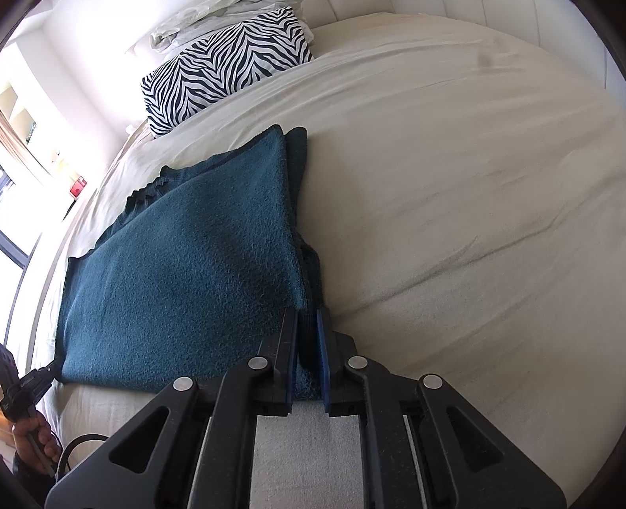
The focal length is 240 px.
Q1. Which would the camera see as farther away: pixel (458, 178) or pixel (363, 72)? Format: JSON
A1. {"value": "pixel (363, 72)"}

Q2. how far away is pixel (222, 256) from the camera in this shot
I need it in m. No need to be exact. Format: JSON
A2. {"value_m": 0.16}

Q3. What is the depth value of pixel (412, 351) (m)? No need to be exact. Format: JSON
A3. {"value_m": 0.10}

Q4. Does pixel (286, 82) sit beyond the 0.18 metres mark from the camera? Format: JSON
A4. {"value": true}

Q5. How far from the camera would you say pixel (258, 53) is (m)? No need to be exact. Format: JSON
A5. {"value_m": 0.49}

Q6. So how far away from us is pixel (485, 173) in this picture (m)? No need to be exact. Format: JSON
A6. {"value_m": 0.13}

